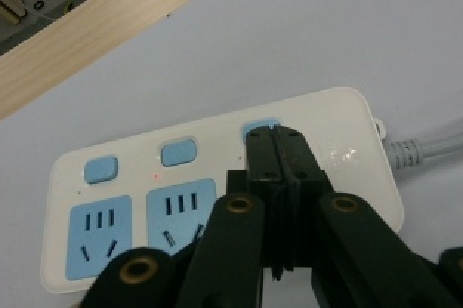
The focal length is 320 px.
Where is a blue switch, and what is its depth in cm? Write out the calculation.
Location: (179, 151)
Endpoints: (162, 156), (195, 149)
Size in pixels = √((195 - 162)² + (156 - 149)²) = 34 px
Real size ≈ 1.7 cm
Depth = focal length × real size / size in pixels = 320 × 1.7 / 34 = 16.0 cm
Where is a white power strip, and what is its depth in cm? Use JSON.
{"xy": [138, 185], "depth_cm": 15.6}
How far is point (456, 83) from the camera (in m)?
0.170
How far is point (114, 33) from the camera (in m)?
0.274
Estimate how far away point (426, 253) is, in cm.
14.4
